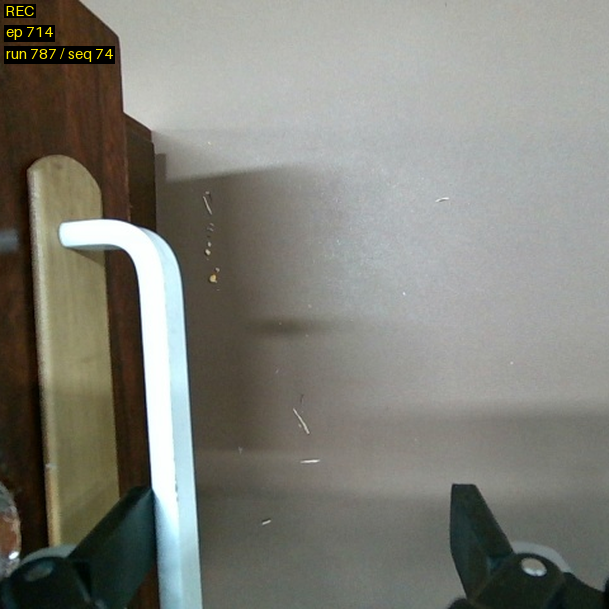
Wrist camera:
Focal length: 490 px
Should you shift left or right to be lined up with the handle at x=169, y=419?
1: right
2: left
2
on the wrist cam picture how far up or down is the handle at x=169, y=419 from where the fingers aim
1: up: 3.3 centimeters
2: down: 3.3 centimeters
1
